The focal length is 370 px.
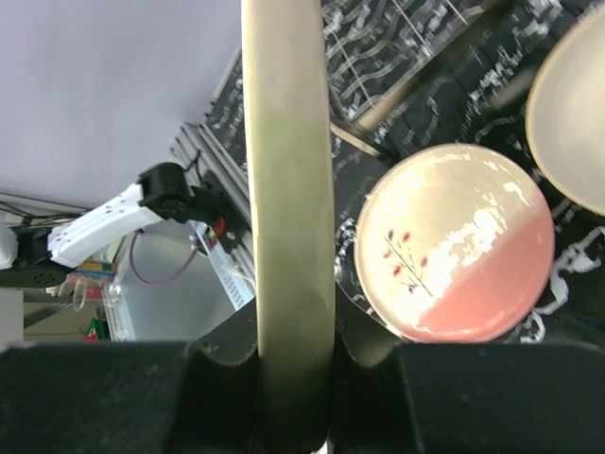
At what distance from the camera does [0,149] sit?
2.404 ft

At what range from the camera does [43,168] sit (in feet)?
2.612

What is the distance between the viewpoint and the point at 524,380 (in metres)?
0.032

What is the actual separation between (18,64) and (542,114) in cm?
82.7

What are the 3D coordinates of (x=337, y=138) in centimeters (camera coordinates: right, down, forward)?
(4.5, -13.2, 52.9)

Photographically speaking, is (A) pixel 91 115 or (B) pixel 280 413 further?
(A) pixel 91 115

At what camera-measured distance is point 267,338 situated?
0.252 ft

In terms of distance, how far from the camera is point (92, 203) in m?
0.907

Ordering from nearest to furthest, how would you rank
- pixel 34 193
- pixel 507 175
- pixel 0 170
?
pixel 507 175
pixel 0 170
pixel 34 193

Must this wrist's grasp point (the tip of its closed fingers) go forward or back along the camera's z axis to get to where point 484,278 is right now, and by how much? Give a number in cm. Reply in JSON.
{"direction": "forward", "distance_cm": 20.2}

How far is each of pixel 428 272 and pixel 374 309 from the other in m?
0.075

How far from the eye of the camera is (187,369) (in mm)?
33

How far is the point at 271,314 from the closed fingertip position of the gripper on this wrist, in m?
0.072

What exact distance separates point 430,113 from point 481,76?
0.210ft

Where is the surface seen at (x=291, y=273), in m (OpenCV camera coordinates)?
(-0.003, 0.009, 0.076)

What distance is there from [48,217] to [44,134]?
196mm

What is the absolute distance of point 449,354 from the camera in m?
0.034

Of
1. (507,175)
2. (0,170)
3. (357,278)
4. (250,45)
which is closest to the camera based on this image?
(250,45)

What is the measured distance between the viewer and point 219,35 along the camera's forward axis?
2.616ft

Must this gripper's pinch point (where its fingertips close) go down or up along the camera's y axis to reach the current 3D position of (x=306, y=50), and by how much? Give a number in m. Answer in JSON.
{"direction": "up", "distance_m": 0.055}

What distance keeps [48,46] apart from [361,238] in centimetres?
67.2

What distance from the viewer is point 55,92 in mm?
716

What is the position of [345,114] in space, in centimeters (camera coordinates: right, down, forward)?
(5.6, -16.5, 52.6)

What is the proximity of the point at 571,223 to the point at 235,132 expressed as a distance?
0.576 meters

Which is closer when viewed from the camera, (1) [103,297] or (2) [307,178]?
(2) [307,178]

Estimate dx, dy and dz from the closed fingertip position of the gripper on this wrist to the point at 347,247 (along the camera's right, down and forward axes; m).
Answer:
(0.055, 0.002, 0.334)
